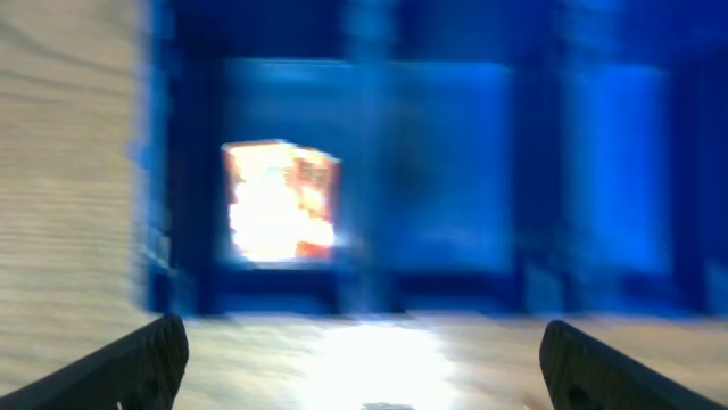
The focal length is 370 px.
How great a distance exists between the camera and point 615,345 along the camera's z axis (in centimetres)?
24.4

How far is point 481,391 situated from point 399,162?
0.521 ft

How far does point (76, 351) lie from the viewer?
0.23 m

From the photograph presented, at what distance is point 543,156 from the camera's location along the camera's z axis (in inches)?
9.47

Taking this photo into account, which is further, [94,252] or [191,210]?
[94,252]

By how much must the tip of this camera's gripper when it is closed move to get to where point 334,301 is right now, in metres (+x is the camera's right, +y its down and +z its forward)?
(-0.013, 0.020, 0.119)

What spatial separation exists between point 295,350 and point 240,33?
19.5 cm

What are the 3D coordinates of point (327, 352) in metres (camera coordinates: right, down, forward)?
(-0.019, 0.094, 0.237)

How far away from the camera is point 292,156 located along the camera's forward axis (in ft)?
0.77

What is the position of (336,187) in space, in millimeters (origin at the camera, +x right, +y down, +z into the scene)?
(-13, -12, 234)

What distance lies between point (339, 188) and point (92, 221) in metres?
0.16

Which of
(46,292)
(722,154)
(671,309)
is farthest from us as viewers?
(46,292)

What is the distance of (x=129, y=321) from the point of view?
23.4 cm

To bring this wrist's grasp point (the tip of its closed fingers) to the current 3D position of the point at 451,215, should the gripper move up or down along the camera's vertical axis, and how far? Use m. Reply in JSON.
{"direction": "up", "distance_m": 0.029}

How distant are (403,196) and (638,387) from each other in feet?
0.59

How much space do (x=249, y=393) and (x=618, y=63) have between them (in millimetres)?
322

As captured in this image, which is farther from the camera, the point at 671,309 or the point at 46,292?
the point at 46,292

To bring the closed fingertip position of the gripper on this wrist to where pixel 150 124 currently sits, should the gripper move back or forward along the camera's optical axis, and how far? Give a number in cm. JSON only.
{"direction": "forward", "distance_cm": 8.2}

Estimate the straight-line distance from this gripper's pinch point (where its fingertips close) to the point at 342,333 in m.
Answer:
0.15

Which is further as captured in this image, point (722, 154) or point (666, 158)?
point (666, 158)

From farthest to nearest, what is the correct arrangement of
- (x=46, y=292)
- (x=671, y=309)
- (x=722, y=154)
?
(x=46, y=292) > (x=671, y=309) > (x=722, y=154)

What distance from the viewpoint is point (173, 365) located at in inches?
3.74

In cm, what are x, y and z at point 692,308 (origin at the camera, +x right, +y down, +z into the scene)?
(18.3, 5.5, 19.9)

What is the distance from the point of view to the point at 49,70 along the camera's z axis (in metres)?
0.24

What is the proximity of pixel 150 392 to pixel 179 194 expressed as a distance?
0.14 metres

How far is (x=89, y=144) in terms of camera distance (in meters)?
0.24

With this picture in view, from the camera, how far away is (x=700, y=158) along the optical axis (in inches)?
7.51
